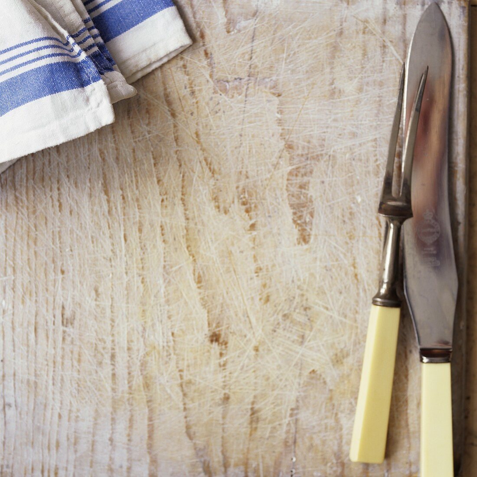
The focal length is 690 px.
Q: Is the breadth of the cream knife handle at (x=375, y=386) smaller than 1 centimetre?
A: No
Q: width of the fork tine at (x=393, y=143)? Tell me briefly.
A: That'd be about 0.5 centimetres.
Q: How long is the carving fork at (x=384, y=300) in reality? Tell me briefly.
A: 25.7 centimetres end to end.
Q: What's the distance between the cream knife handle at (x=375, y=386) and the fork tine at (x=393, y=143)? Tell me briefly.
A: They're about 16.0 centimetres apart.
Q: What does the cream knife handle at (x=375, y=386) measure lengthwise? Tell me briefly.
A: Estimated 10.1 centimetres.
